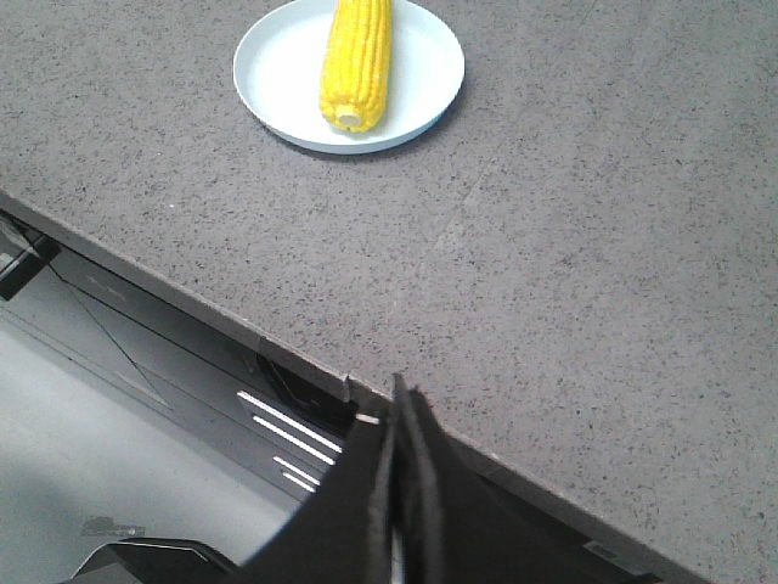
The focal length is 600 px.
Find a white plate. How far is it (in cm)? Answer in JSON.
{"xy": [280, 55], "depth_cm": 50.7}
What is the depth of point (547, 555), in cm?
6.5
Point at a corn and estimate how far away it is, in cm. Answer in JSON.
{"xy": [355, 73], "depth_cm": 43.4}
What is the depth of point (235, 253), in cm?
40.6
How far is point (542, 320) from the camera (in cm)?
38.1
